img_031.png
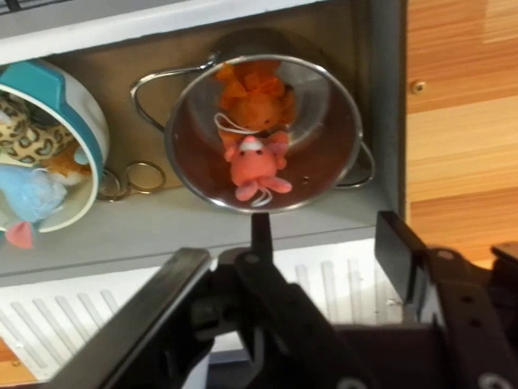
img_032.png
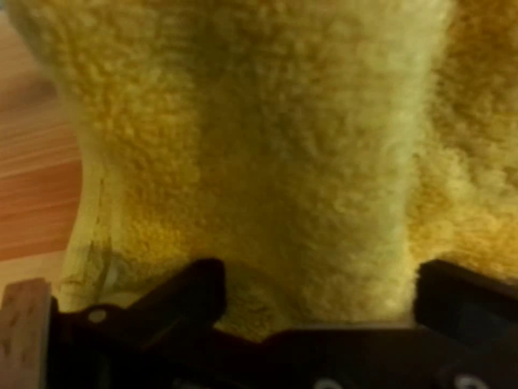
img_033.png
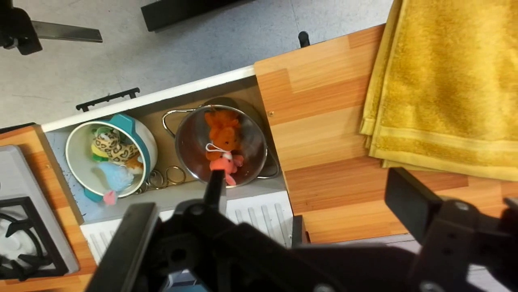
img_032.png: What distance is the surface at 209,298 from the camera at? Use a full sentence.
Measured from the camera, the surface at 209,298 is 5 inches away.
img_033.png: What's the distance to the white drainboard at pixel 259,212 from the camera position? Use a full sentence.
The depth of the white drainboard at pixel 259,212 is 16 inches.
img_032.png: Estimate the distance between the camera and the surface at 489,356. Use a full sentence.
The estimated depth of the surface at 489,356 from the camera is 3 inches.
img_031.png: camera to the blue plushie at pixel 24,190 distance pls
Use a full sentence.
Looking through the camera, the blue plushie at pixel 24,190 is about 11 inches away.
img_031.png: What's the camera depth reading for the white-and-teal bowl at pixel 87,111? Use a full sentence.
The estimated depth of the white-and-teal bowl at pixel 87,111 from the camera is 11 inches.
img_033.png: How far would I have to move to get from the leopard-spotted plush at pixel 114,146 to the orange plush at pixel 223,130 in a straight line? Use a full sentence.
The real-world distance between the leopard-spotted plush at pixel 114,146 and the orange plush at pixel 223,130 is approximately 6 inches.
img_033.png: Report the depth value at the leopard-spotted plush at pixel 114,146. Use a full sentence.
The range from the camera to the leopard-spotted plush at pixel 114,146 is 17 inches.
